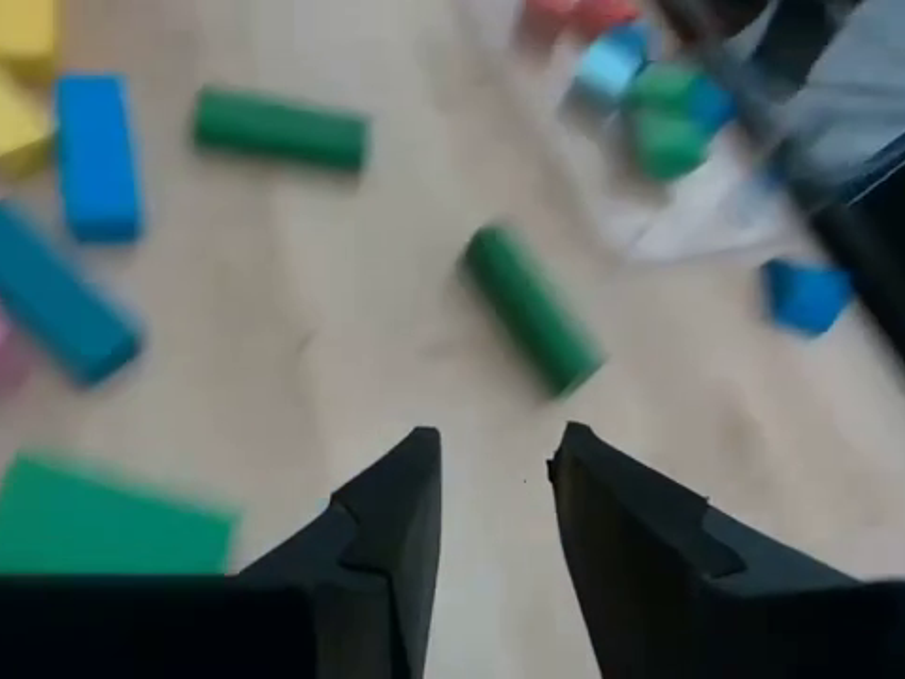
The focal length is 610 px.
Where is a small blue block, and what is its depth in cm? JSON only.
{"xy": [806, 291], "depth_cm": 30.6}
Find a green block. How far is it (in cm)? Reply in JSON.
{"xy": [78, 525], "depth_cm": 15.1}
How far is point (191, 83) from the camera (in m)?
0.28
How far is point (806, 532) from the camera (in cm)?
25.1
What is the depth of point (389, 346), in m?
0.24
